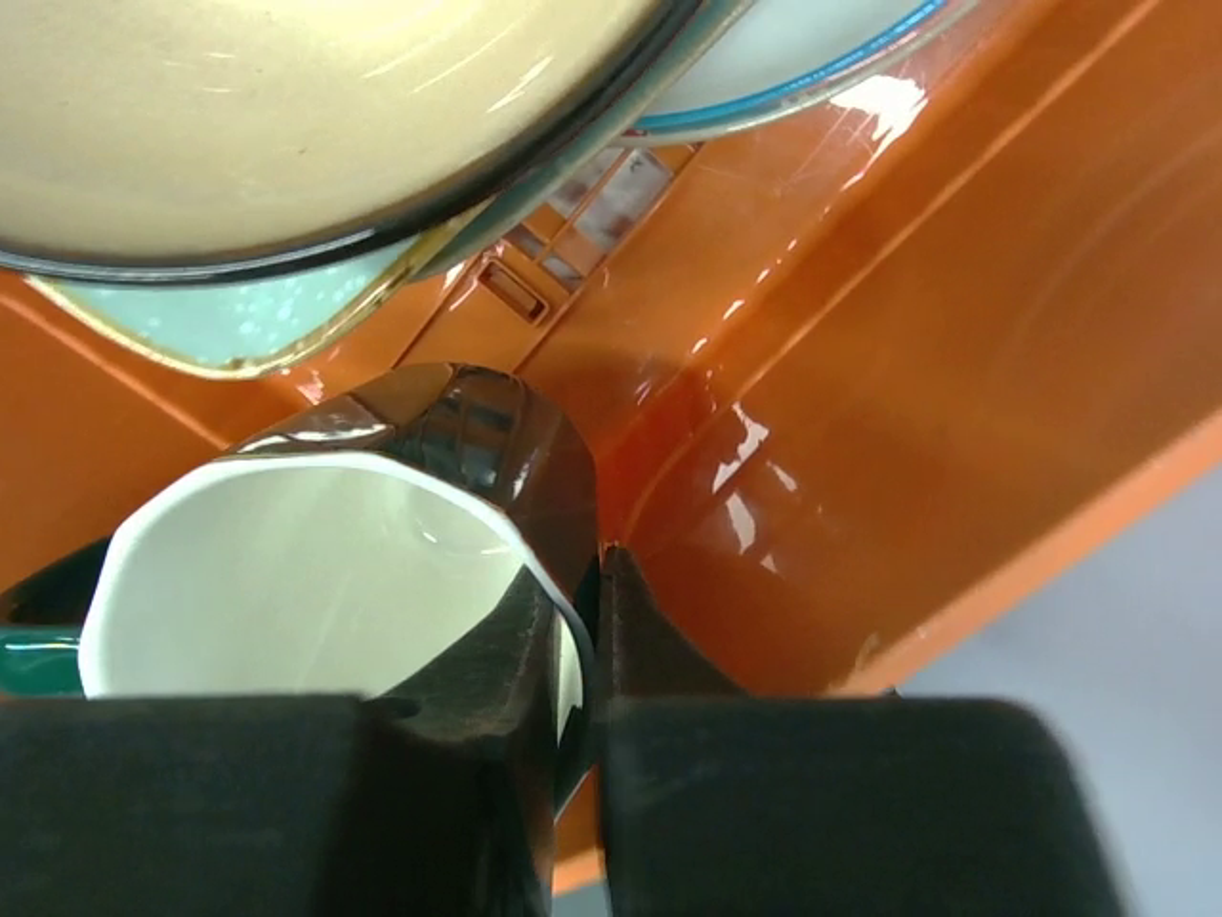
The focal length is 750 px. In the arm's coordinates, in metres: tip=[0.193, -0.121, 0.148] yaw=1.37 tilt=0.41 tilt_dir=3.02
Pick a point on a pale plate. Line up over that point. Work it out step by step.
Pale plate: pixel (791, 52)
Where the gripper would land: (608, 366)
Error right in the picture ~ 0.039 m
Error up in the picture ~ 0.090 m
Picture right, in the arm's axes = (cos(yaw), sin(yaw)) = (cos(1.37), sin(1.37)) = (0.199, 0.980)
Picture up, in the arm's axes = (-sin(yaw), cos(yaw)) = (-0.980, 0.199)
Move = error right * picture right + error up * picture up = 0.039 * (0.199, 0.980) + 0.090 * (-0.980, 0.199) = (-0.080, 0.056) m
New position = tip + move = (0.193, -0.121) + (-0.080, 0.056) = (0.113, -0.065) m
Length of the move = sqrt((-0.080)**2 + 0.056**2) = 0.098 m
Lined up to begin with (within 0.02 m)? 0.098 >= 0.02, so no
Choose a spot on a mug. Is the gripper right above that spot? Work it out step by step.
Mug: pixel (319, 562)
Where the gripper would land: (608, 366)
Error right in the picture ~ -0.055 m
Error up in the picture ~ -0.003 m
Picture right, in the arm's axes = (cos(yaw), sin(yaw)) = (cos(1.37), sin(1.37)) = (0.199, 0.980)
Picture up, in the arm's axes = (-sin(yaw), cos(yaw)) = (-0.980, 0.199)
Move = error right * picture right + error up * picture up = -0.055 * (0.199, 0.980) + (-0.003) * (-0.980, 0.199) = (-0.008, -0.054) m
New position = tip + move = (0.193, -0.121) + (-0.008, -0.054) = (0.185, -0.175) m
Length of the move = sqrt((-0.008)**2 + (-0.054)**2) = 0.055 m
Lined up (within 0.02 m)? 0.055 >= 0.02, so no
